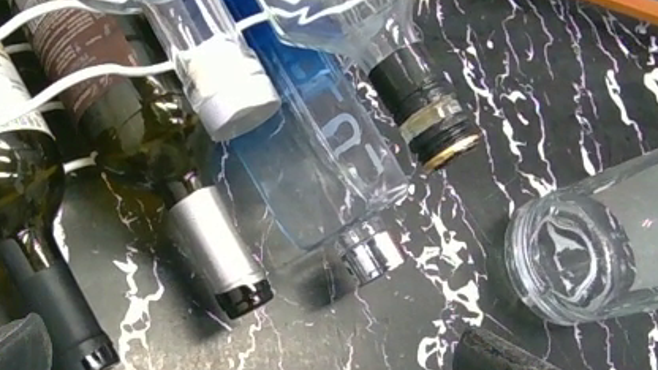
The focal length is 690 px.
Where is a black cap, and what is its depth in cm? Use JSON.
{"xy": [242, 299], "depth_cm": 35.5}
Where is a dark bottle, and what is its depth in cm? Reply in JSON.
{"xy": [136, 119], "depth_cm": 35.4}
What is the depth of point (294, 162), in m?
0.382
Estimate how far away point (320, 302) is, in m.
0.424
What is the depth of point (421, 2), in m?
0.539
